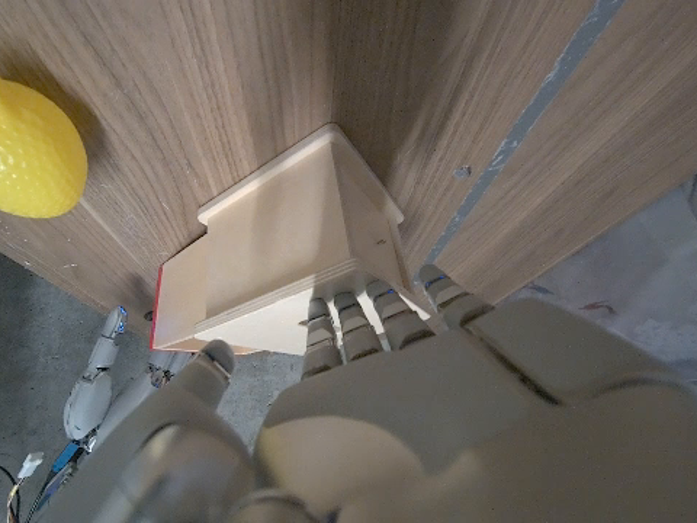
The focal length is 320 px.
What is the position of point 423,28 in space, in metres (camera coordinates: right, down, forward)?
(0.040, -0.116, 0.182)

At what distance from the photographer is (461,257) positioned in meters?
0.418

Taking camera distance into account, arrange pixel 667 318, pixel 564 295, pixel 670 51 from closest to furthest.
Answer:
1. pixel 670 51
2. pixel 667 318
3. pixel 564 295

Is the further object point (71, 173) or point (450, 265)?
point (450, 265)

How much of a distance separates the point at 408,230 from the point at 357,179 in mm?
131

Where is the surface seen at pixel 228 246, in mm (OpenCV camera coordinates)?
(-87, -10, 228)

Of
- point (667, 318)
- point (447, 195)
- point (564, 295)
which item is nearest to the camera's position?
point (447, 195)

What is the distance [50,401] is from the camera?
688 millimetres

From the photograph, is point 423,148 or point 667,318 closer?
point 423,148

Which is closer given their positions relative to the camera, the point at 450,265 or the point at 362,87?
the point at 362,87

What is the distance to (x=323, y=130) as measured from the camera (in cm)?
21.6

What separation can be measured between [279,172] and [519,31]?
162 mm

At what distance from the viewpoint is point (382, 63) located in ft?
0.633

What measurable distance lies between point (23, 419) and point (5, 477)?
105 mm

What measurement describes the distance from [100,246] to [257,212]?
0.588 ft

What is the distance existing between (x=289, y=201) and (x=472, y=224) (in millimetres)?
225

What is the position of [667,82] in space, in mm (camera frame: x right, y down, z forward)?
(217, -113, 241)

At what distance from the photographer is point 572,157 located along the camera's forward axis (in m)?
0.290

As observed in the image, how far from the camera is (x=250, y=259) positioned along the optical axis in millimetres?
208

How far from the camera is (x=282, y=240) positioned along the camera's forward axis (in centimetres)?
19.6

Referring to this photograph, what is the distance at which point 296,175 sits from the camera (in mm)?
216

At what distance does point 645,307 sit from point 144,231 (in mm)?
570

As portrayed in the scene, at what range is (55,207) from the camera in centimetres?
17.6
